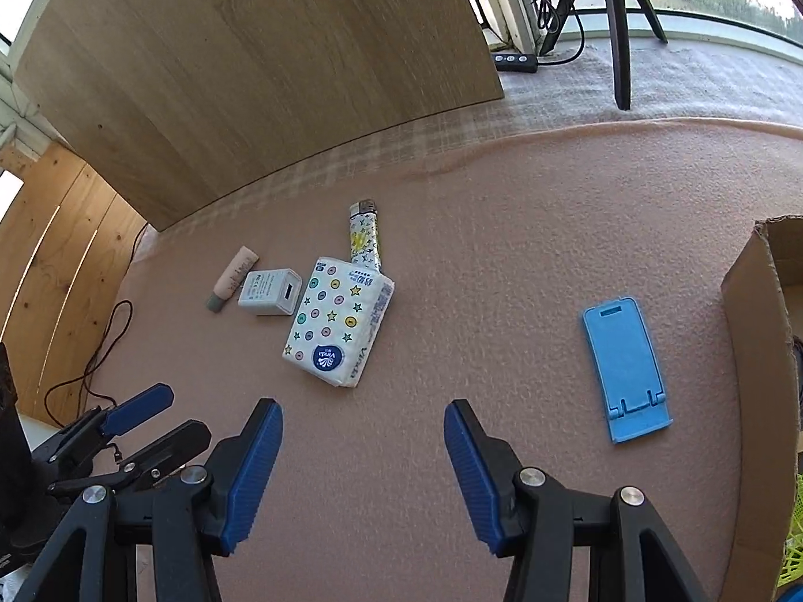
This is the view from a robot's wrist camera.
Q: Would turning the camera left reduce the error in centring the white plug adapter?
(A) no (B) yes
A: (B) yes
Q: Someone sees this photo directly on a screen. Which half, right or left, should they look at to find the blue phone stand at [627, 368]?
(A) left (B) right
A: (B) right
